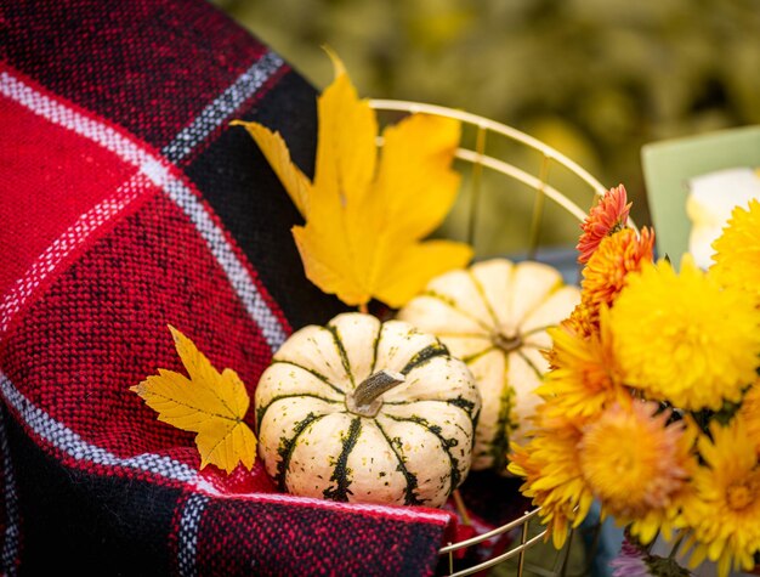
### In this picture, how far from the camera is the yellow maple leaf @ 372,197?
About 662 mm

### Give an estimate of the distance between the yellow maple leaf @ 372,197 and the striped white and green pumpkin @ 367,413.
About 129 mm

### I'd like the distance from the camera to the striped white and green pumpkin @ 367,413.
About 581 mm

